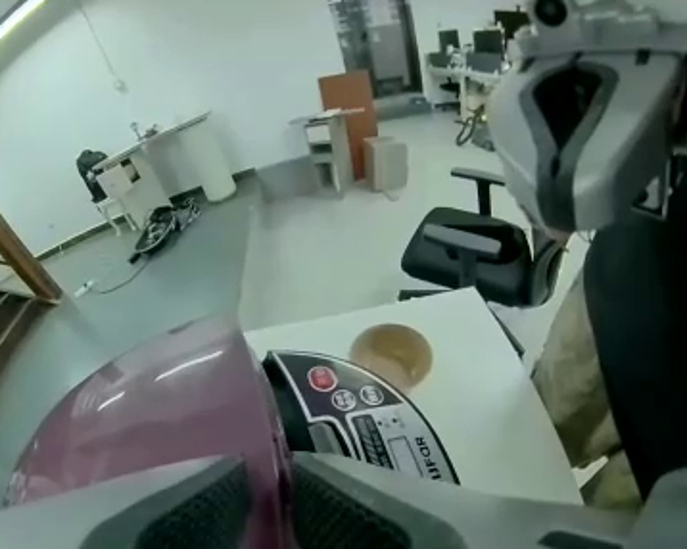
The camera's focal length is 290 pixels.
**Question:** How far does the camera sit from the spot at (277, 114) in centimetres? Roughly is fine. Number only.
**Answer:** 249

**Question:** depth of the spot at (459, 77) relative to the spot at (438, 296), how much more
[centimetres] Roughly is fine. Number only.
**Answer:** 333

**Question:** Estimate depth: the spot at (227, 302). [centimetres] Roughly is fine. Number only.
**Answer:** 134

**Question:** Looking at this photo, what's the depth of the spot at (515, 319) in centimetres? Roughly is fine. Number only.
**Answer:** 151

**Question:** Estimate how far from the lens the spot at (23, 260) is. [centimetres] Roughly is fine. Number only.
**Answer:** 137

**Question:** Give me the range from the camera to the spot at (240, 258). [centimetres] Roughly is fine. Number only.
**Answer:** 163

